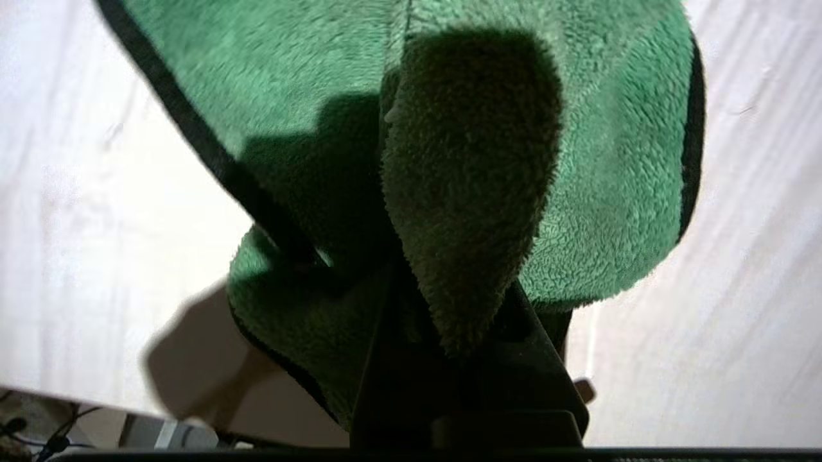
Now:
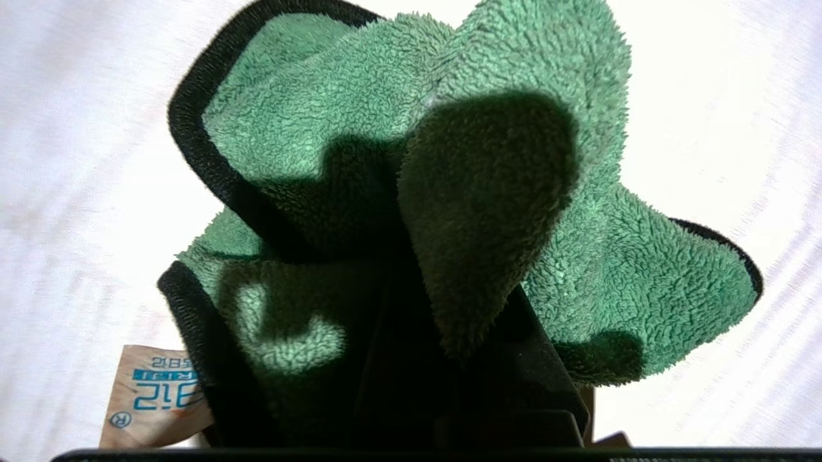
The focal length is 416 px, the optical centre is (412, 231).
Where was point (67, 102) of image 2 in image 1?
out of view
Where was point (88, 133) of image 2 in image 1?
out of view
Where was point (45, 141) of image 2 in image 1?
out of view
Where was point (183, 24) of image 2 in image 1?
out of view
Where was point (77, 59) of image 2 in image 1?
out of view
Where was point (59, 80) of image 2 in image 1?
out of view
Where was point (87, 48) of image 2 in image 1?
out of view
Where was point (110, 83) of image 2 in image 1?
out of view
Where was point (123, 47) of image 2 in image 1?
out of view
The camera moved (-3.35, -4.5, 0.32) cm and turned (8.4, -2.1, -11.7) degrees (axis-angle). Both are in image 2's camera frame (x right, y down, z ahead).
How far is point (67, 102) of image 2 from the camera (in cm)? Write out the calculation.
Match in image 1: out of view, so can't triangulate
Depth by eye ≈ 13.4 cm
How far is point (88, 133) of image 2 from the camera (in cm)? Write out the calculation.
Match in image 1: out of view, so can't triangulate
Depth by eye ≈ 13.5 cm
